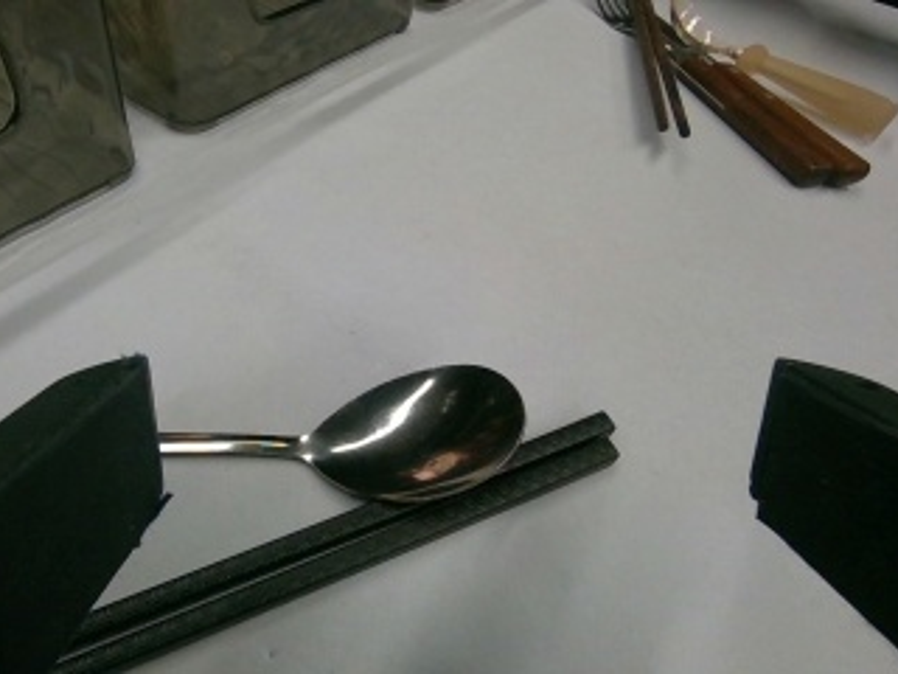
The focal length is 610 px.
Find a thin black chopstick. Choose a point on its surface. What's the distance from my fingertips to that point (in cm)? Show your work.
Where the fingertips would meet: pixel (453, 377), depth ≈ 11.4 cm
Thin black chopstick: pixel (172, 613), depth ≈ 12.1 cm
Forward = object depth - fingertip depth = 12.1 - 11.4 = 0.7 cm
Right of the fingertips ≈ -5.5 cm
Down from the fingertips ≈ 4.8 cm
Distance = sqrt(forward^2 + right^2 + down^2) = sqrt(0.7^2 + (-5.5)^2 + 4.8^2) = 7.3 cm
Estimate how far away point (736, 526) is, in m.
0.15
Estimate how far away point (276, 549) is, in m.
0.13
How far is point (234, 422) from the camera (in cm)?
15.3
